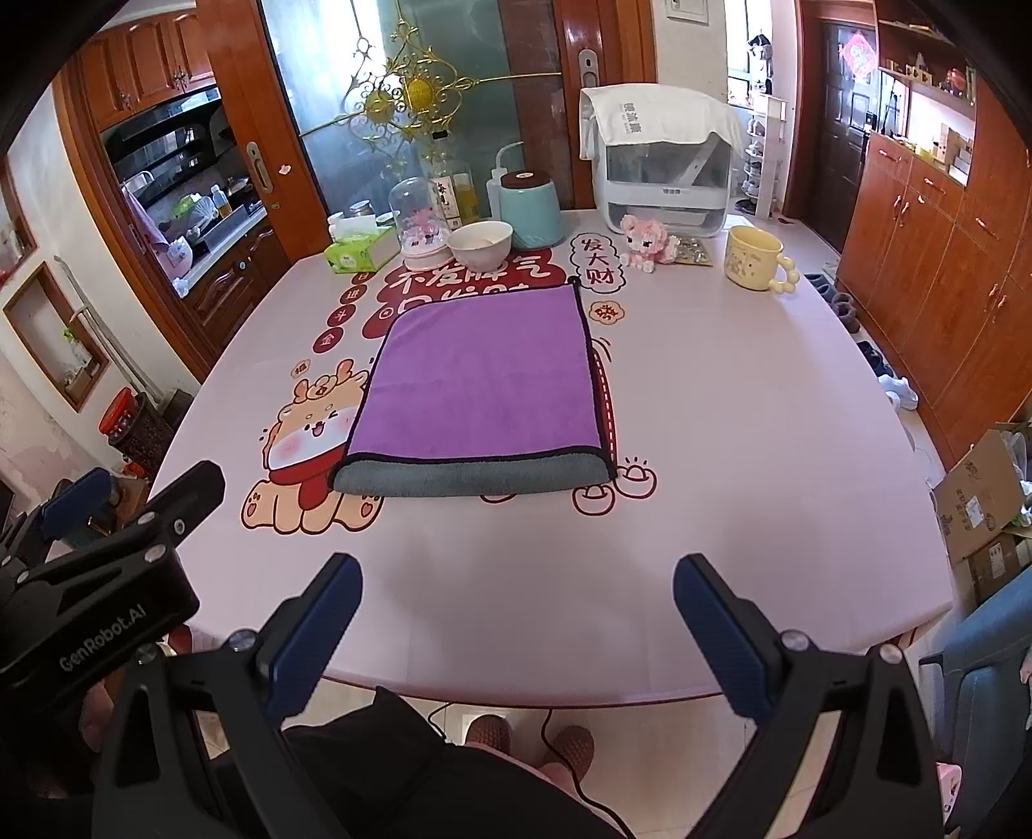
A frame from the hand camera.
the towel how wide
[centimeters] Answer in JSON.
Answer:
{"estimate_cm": 29.7}
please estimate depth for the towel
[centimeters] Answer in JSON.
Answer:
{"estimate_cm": 46.5}
